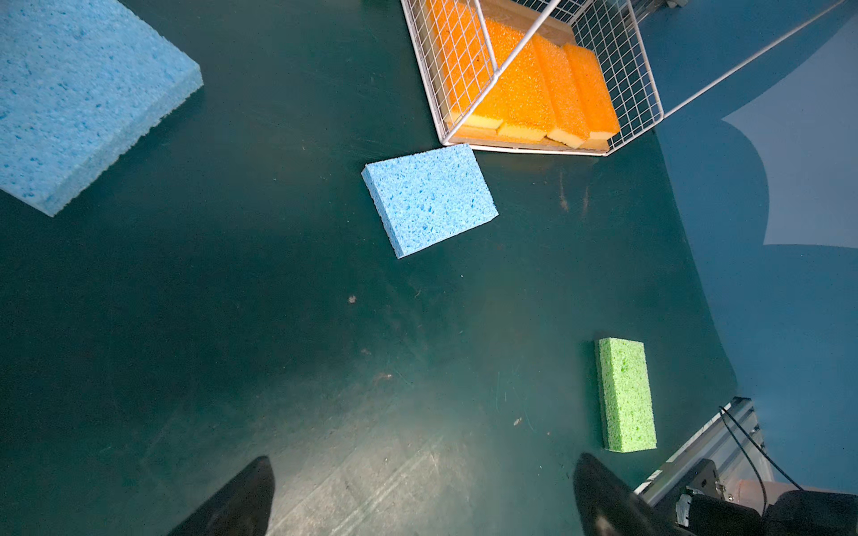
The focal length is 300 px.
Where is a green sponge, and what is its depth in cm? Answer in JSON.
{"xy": [624, 380], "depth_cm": 33.6}
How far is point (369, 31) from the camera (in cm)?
27.9
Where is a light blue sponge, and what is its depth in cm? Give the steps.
Position in the image: (430, 194)
Edges: (413, 154), (448, 237)
Size in the image = √((448 − 413)² + (237 − 154)²) = 90 px
Actual size ≈ 7.3 cm
Depth = focal length × actual size ÷ size in the image = 300 × 7.3 ÷ 90 = 24.3 cm
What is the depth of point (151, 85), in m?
0.176
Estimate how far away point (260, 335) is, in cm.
19.5
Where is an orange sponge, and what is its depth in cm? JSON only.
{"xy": [600, 114], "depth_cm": 38.7}
